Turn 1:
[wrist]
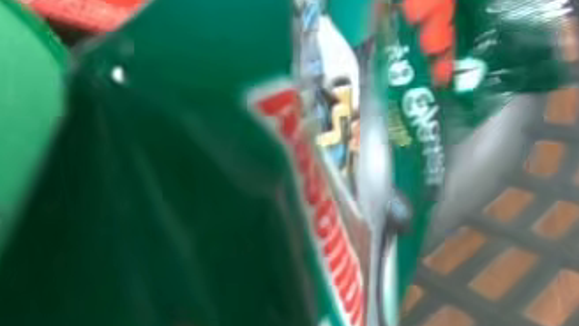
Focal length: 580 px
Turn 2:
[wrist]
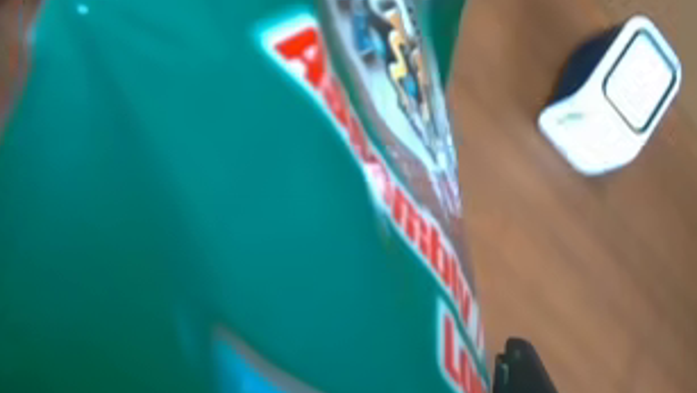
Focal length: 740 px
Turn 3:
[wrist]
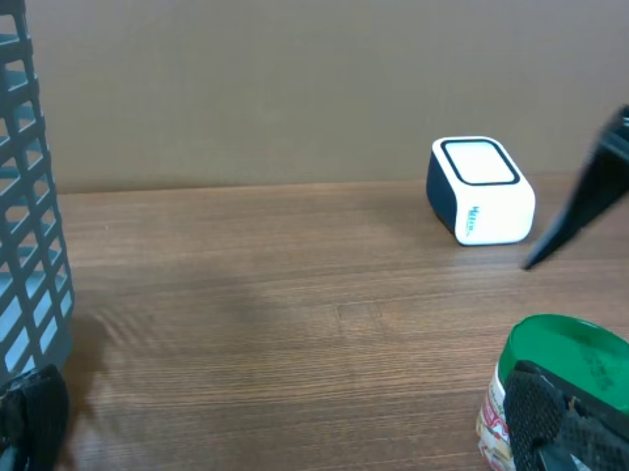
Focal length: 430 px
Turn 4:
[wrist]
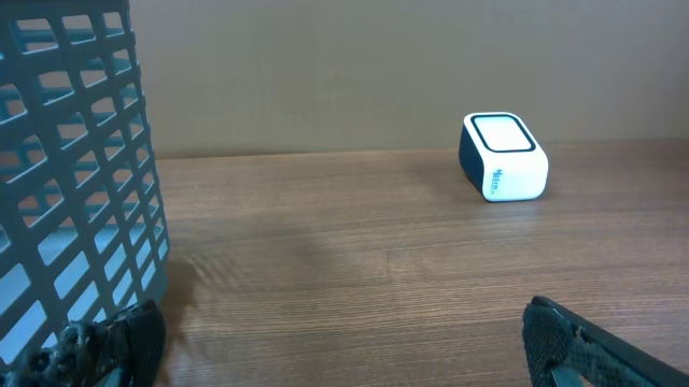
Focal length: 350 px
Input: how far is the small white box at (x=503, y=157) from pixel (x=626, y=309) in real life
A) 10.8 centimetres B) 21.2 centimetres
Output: B) 21.2 centimetres
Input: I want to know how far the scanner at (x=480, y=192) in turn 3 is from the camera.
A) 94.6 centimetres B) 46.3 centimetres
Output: B) 46.3 centimetres
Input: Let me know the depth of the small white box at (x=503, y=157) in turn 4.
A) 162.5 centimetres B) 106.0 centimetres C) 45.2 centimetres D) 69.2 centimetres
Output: C) 45.2 centimetres
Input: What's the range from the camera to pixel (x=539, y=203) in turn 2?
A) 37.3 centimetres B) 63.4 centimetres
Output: B) 63.4 centimetres
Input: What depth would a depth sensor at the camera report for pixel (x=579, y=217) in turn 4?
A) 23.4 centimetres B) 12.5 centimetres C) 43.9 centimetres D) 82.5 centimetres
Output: C) 43.9 centimetres
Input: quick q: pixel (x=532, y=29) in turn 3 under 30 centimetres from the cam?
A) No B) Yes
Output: A) No
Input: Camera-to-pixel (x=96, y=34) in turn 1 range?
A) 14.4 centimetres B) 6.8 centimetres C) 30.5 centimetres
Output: A) 14.4 centimetres
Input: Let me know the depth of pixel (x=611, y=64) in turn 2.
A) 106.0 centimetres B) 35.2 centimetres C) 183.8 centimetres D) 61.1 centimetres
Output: D) 61.1 centimetres
